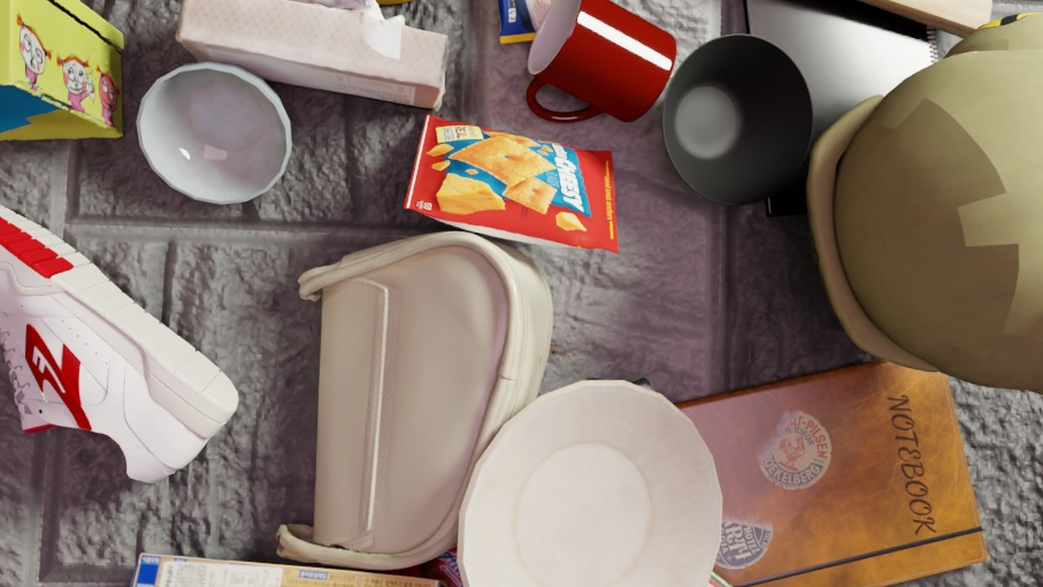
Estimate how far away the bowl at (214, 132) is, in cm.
74.6
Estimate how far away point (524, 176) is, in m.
0.728
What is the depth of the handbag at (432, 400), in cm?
74.5
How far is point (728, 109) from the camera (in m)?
0.761
